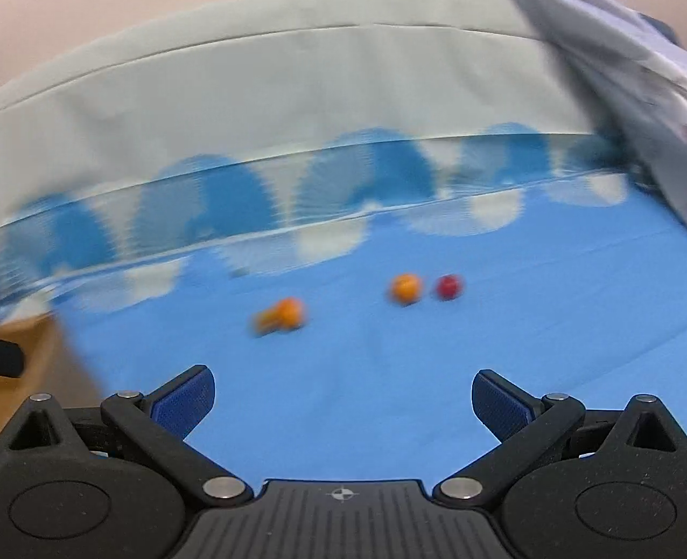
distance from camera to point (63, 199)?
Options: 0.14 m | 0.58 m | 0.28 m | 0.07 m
0.58 m

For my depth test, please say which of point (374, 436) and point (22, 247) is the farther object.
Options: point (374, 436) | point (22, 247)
point (22, 247)

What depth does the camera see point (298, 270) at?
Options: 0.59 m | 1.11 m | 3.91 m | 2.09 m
0.59 m

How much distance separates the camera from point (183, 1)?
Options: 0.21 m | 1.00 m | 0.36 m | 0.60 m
0.60 m

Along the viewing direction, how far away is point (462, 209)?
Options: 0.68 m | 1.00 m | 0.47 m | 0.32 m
0.68 m

